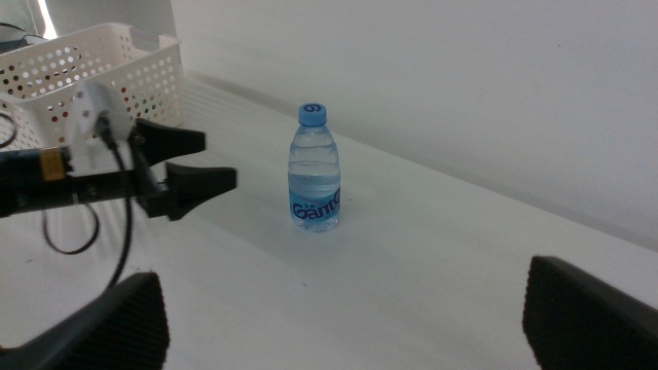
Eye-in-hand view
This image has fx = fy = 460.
To fit around the bottle, the fingers should spread 5.9 cm.
The camera depth at the bottle is 54.7 cm.
